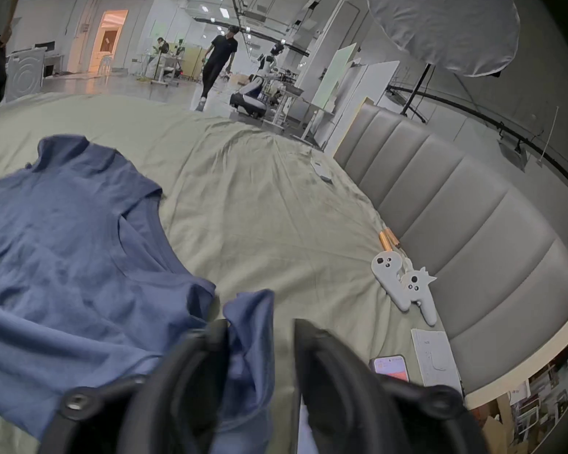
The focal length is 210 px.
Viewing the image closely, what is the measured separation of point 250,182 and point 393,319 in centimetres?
40.4

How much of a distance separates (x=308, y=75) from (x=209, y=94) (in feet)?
8.491

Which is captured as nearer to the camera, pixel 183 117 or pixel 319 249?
pixel 319 249

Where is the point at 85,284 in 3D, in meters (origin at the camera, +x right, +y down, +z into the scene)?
(-0.205, 0.059, 0.141)

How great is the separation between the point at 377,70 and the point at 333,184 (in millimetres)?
2757

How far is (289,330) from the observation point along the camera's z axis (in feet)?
0.740

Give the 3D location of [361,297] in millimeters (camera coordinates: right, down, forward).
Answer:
(136, 118, 327)

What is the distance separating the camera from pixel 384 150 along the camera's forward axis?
0.690 metres

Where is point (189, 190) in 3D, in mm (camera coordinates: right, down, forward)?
(-165, -65, 334)

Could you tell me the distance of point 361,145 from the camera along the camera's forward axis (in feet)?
2.694

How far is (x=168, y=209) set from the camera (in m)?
0.280

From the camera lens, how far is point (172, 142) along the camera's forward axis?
448mm

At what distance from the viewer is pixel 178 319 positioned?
0.492ft

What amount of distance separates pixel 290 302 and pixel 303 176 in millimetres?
445

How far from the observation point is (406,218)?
21.98 inches

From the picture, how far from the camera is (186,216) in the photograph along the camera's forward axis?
0.287m

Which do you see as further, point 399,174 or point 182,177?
point 399,174

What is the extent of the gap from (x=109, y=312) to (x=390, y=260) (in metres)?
0.470

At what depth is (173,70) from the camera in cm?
426.1

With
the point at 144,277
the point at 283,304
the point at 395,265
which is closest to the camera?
the point at 144,277

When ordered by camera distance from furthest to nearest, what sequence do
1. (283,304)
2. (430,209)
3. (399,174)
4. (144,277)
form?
1. (399,174)
2. (430,209)
3. (283,304)
4. (144,277)

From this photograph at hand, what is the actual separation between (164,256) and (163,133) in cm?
42.7
